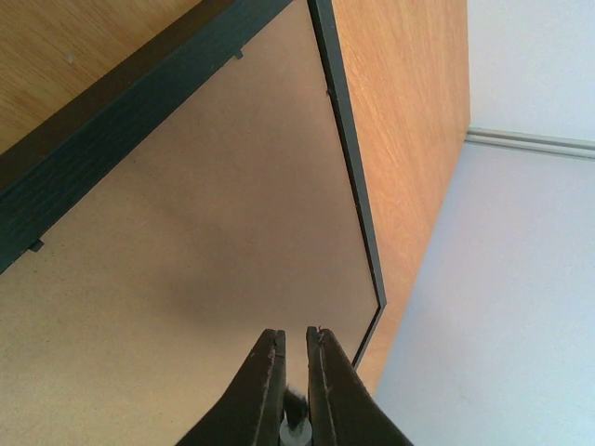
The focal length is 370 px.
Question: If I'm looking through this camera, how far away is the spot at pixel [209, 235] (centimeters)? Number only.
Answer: 19.5

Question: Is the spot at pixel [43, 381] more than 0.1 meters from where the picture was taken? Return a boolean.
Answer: True

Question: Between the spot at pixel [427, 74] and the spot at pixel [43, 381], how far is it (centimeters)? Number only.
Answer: 51.6

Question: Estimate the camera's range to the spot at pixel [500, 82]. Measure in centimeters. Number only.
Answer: 69.1

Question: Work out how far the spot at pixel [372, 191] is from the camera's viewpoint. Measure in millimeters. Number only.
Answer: 428

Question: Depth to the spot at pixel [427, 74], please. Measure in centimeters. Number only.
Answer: 48.9

